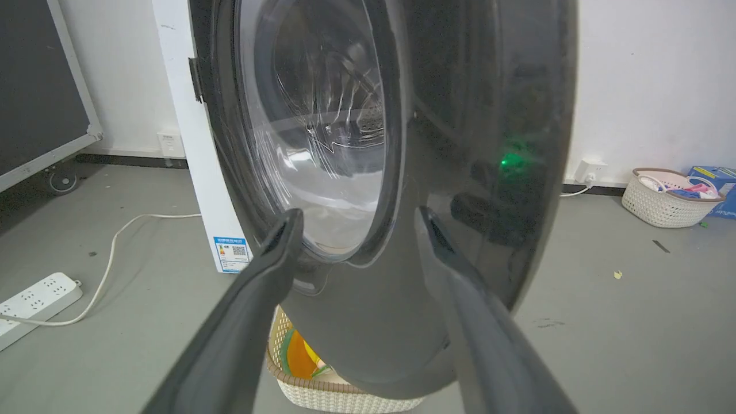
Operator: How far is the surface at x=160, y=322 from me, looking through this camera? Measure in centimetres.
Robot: 58.3 cm
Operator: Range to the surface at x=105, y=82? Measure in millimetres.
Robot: 939 mm
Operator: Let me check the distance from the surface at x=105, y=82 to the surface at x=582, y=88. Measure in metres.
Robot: 1.659 m
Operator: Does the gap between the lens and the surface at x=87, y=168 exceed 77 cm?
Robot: yes
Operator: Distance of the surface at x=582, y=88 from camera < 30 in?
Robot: no
